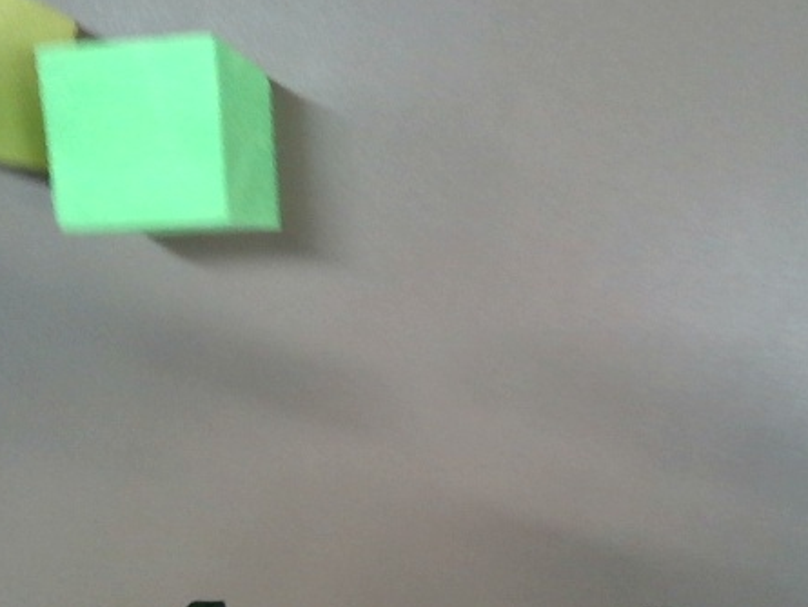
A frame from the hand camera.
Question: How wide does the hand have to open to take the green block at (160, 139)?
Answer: 8.0 centimeters

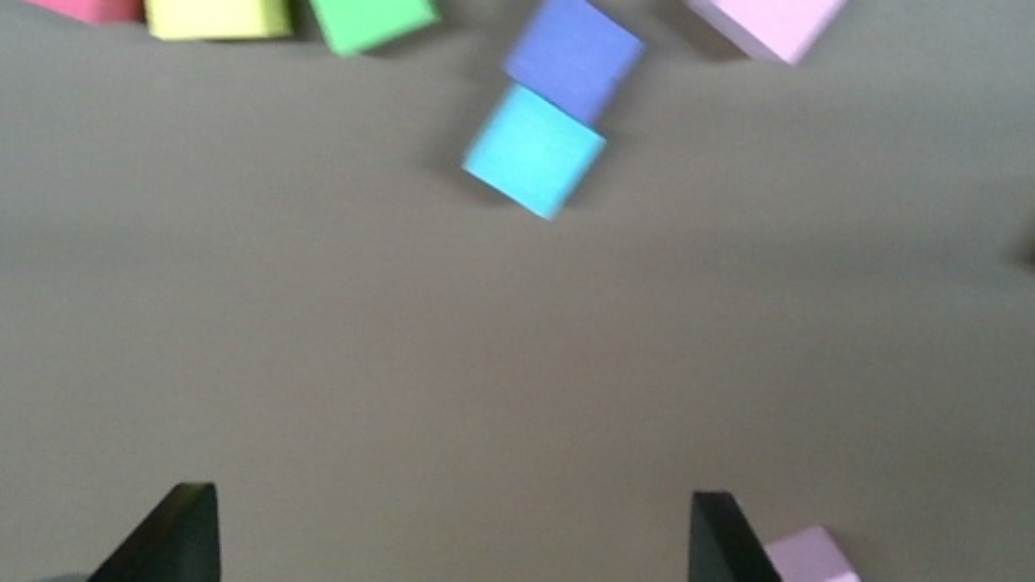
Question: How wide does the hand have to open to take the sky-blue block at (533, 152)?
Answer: 6.5 centimeters

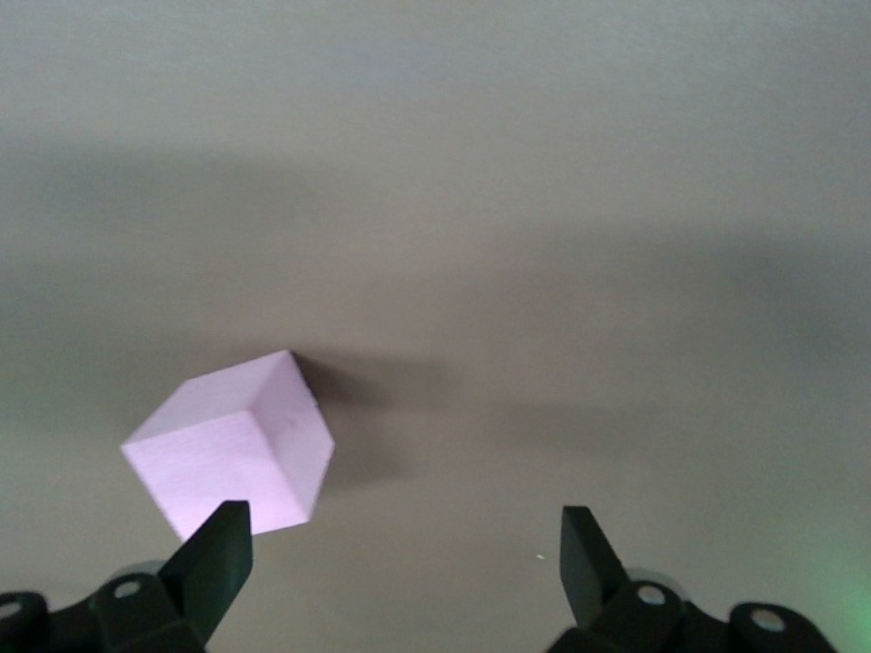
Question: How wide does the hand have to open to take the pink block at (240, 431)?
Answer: 8.5 centimeters

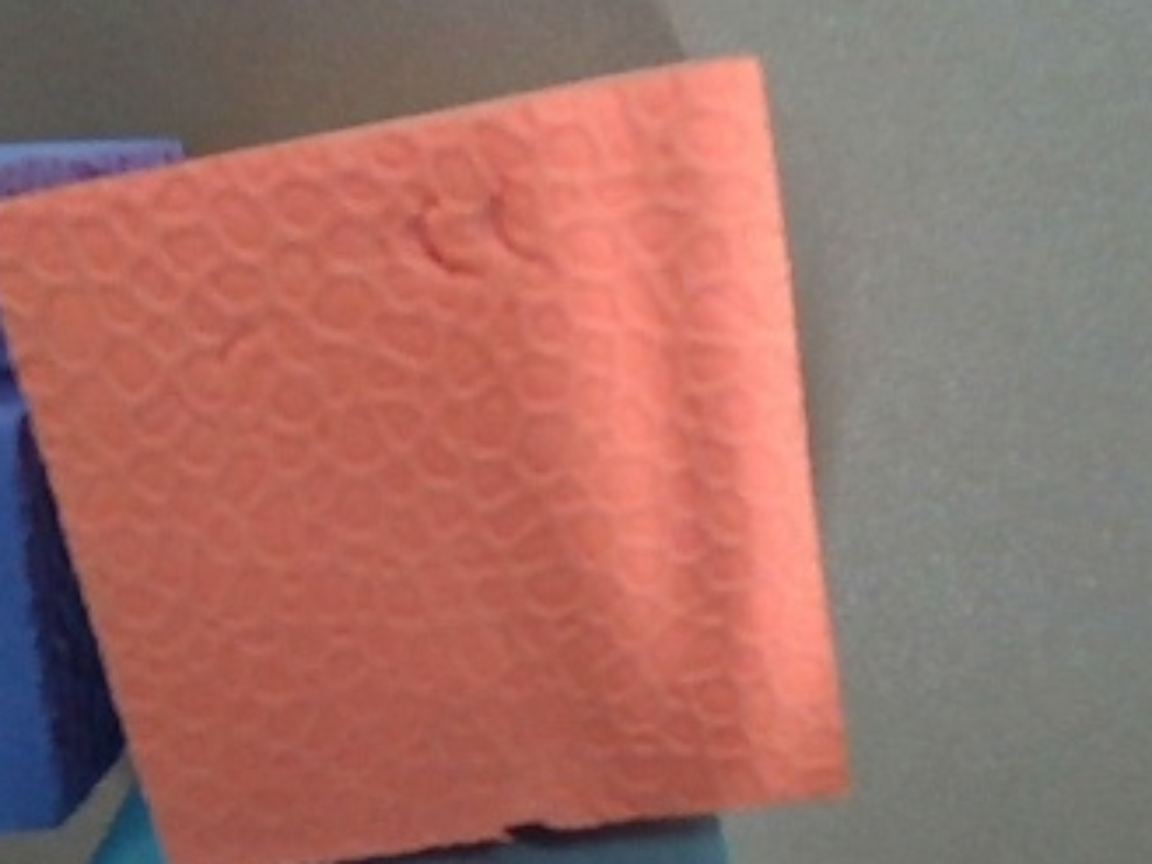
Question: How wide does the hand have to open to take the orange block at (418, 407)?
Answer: 5.8 centimeters

